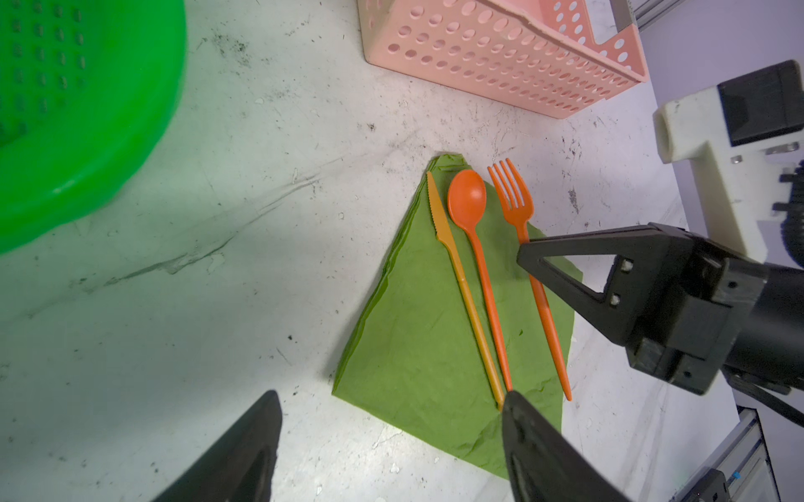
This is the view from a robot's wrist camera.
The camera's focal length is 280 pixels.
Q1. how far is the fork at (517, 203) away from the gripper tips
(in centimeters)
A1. roughly 17.5cm

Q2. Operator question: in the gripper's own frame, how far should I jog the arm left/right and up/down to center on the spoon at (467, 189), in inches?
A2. It's 2.4in right and 1.0in up in the gripper's frame.

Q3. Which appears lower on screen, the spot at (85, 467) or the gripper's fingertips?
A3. In the camera image, the spot at (85, 467) appears lower than the gripper's fingertips.

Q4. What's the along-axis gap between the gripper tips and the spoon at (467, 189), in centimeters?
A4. The spoon at (467, 189) is 16.0cm ahead.

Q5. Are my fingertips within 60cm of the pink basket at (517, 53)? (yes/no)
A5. yes

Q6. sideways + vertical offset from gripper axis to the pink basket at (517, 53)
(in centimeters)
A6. The gripper should go 10.1cm right and 11.6cm up.

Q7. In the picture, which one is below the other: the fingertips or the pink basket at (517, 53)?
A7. In the picture, the fingertips are below the pink basket at (517, 53).

